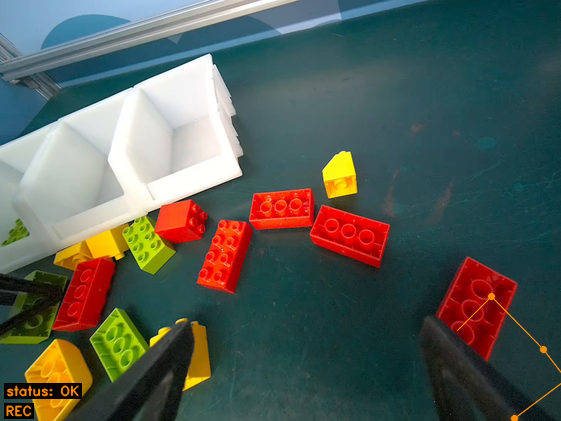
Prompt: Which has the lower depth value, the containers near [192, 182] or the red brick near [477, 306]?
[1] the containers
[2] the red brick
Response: 2

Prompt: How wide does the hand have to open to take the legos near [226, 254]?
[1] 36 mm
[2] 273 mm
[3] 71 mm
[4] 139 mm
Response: 1

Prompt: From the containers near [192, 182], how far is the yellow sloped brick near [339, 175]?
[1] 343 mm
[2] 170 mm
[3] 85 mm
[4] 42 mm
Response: 2

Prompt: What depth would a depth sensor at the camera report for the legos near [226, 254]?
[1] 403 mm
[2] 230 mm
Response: 2

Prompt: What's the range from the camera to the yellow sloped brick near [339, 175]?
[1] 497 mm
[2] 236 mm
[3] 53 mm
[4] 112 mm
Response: 2

